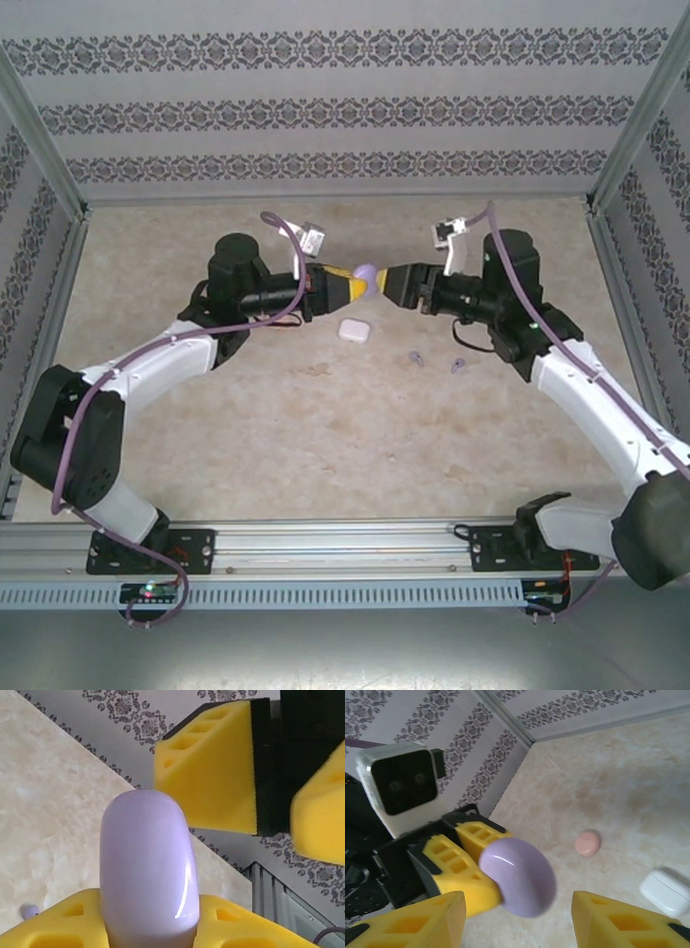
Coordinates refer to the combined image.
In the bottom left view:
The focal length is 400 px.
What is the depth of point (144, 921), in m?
0.071
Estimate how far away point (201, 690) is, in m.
0.647
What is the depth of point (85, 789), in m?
0.579
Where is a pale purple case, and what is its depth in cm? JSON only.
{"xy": [147, 876], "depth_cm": 7.5}
